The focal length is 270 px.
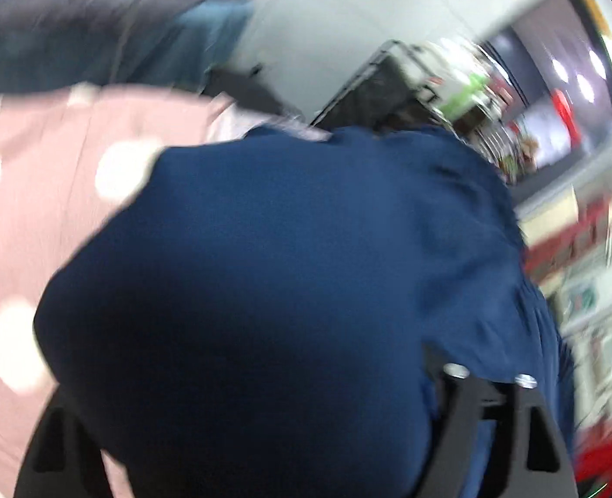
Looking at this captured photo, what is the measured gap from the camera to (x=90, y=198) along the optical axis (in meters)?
0.18

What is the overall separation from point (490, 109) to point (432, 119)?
27.5cm

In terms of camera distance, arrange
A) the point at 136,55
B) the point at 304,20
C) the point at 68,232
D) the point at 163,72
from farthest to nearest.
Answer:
1. the point at 304,20
2. the point at 163,72
3. the point at 136,55
4. the point at 68,232

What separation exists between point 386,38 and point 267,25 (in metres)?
0.48

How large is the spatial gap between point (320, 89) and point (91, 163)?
3.414 ft

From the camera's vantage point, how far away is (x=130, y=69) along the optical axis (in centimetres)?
40.5

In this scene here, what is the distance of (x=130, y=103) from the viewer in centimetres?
23.3

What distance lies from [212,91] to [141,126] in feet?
1.89

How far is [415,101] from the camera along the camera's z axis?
51.3 cm

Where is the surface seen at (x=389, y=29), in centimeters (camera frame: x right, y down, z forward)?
(33.2, -83.8, 73.2)

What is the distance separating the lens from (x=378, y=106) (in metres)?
0.60

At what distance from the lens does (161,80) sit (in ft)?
1.65

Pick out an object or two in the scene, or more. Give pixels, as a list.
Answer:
- large navy blue garment (278, 283)

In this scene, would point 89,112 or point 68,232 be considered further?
point 89,112

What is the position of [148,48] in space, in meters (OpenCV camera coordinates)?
(-0.341, -0.443, 0.384)

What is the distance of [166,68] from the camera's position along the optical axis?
1.558 feet

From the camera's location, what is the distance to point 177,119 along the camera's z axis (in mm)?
259

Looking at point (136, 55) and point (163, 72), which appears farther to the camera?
point (163, 72)
